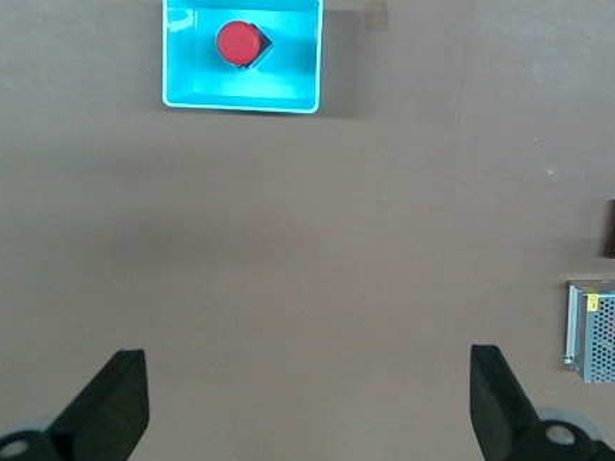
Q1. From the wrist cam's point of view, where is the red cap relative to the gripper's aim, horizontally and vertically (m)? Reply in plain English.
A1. Needs 0.086 m left and 0.133 m up to point at the red cap.

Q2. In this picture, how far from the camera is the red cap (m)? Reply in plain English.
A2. Somewhere near 0.493 m.

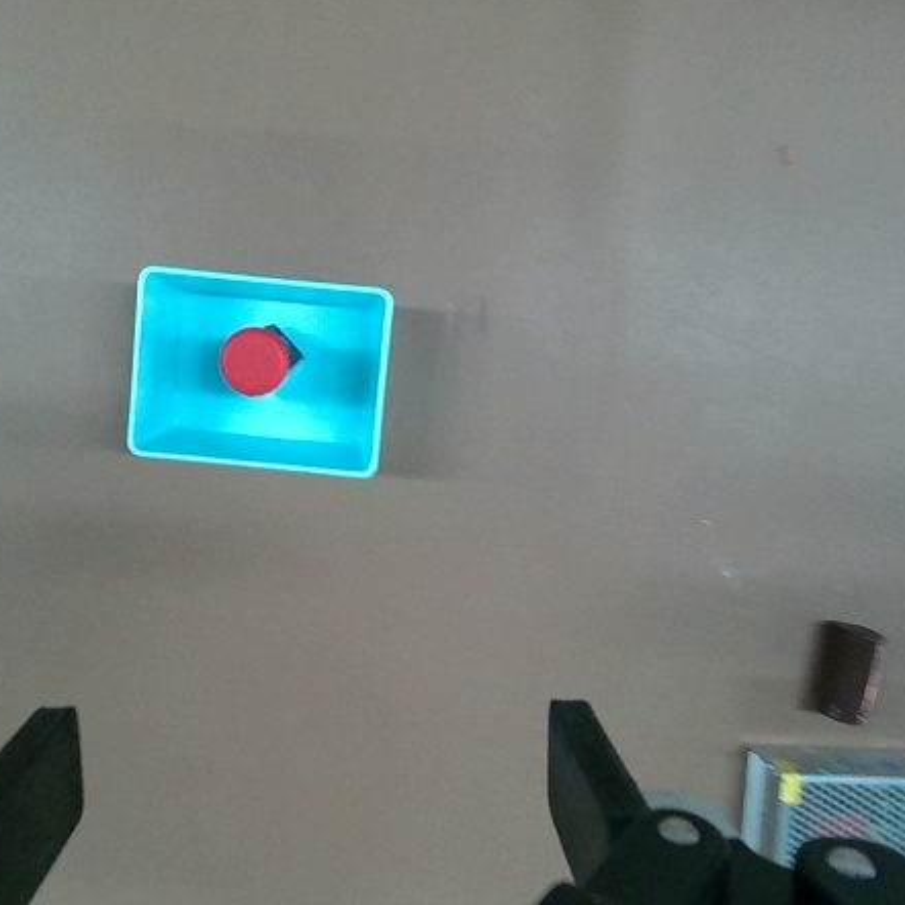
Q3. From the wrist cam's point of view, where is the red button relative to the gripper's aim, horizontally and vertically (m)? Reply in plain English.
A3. Needs 0.054 m left and 0.076 m up to point at the red button.

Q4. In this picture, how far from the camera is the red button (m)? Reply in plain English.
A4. Somewhere near 0.446 m.

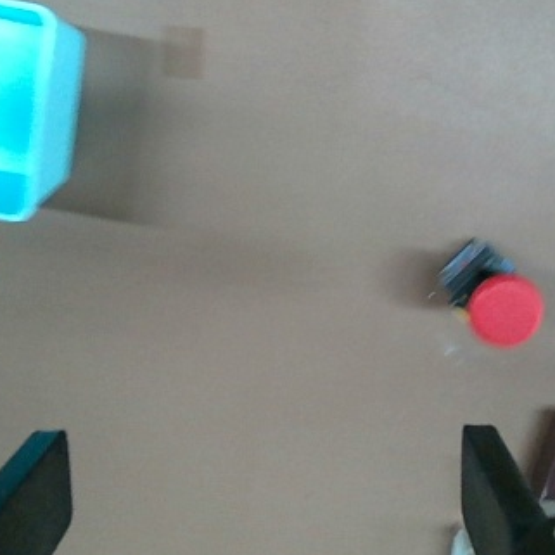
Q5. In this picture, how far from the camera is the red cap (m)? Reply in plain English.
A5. Somewhere near 0.361 m.

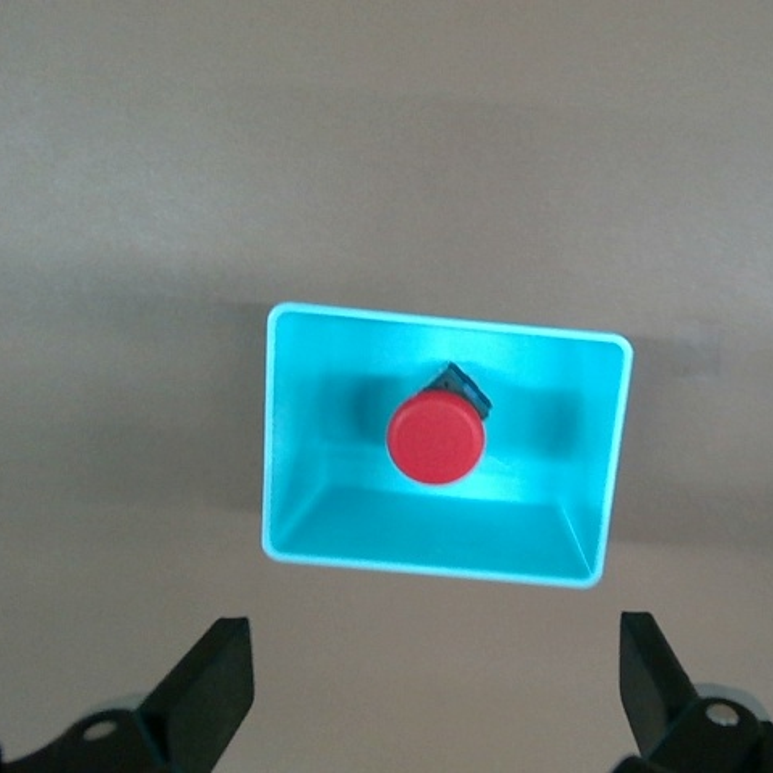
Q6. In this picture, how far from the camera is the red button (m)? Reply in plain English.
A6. Somewhere near 0.250 m.

